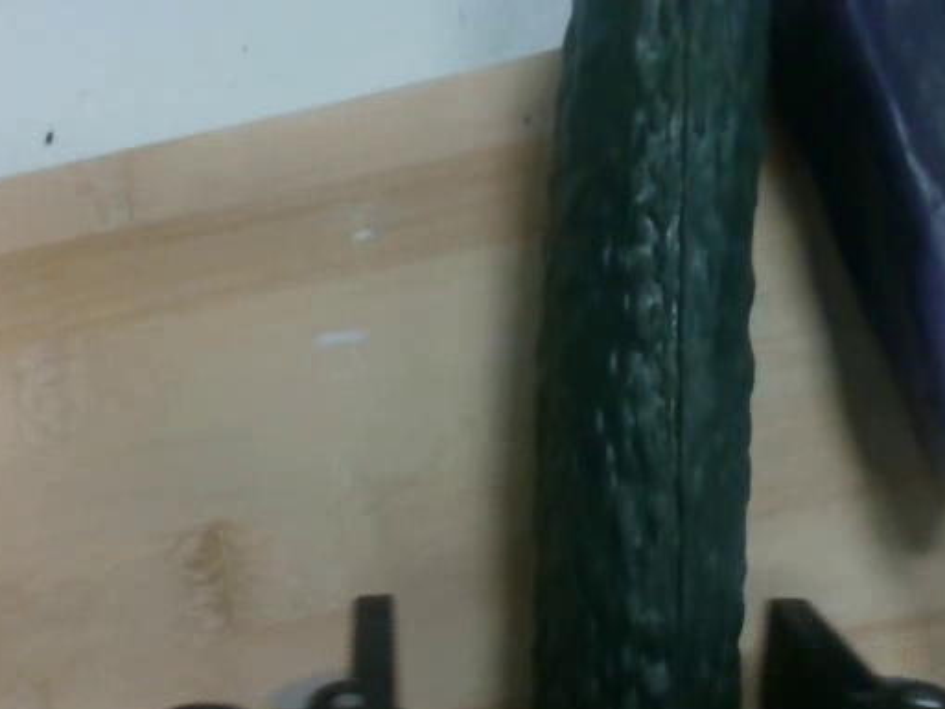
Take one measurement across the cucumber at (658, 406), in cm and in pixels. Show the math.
Real size ≈ 3.6 cm
Endpoints: (536, 403), (747, 409)
Size in the image = √((747 − 536)² + (409 − 403)²) = 211 px
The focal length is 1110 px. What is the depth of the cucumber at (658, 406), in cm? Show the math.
Distance = focal length × real size ÷ size in the image = 1110 × 3.6 ÷ 211 = 18.9 cm
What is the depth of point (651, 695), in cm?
17.7
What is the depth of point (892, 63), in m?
0.207
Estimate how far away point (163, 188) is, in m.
0.244
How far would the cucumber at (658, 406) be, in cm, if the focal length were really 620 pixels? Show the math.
Distance = focal length × real size ÷ size in the image = 620 × 3.6 ÷ 211 = 10.6 cm
